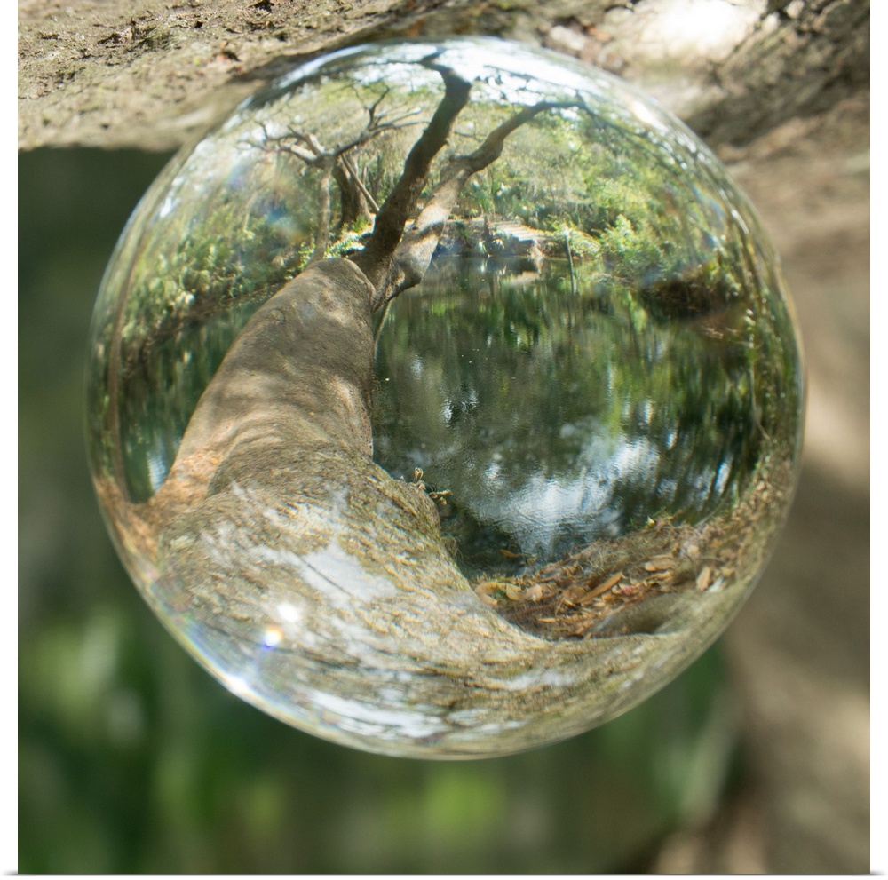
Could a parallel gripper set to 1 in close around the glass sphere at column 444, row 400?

No

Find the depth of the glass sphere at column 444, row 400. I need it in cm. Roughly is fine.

14

